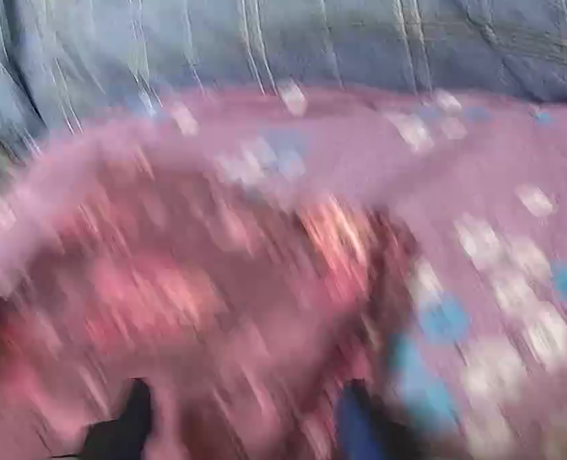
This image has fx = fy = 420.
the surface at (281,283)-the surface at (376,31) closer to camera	the surface at (281,283)
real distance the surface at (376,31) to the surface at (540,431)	0.314m
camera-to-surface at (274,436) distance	0.126m
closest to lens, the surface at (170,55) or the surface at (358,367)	the surface at (358,367)
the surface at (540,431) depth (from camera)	0.116m
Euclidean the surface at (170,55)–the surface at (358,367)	0.374m
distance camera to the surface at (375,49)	0.327m
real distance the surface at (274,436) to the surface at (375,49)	0.312m
